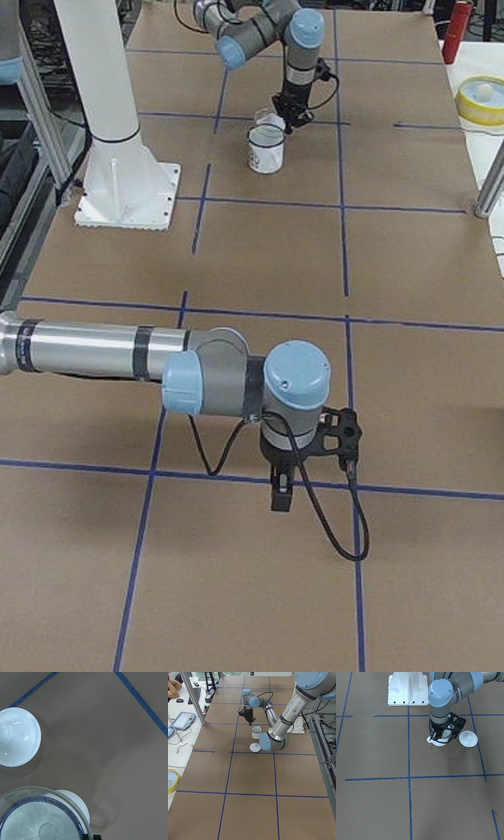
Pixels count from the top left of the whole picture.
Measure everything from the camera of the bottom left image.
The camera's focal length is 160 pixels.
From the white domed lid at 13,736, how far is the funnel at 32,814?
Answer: Just about 13.9 cm.
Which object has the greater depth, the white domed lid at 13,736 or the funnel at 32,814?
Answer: My answer is the white domed lid.
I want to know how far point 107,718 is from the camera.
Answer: 27.7 cm.
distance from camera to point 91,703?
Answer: Depth: 28.2 cm.
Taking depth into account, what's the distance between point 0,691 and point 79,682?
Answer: Roughly 15.4 cm in a straight line.
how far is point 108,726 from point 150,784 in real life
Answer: I get 11.6 cm.
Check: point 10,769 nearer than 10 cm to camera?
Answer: no
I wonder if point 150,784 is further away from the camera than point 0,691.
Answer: no
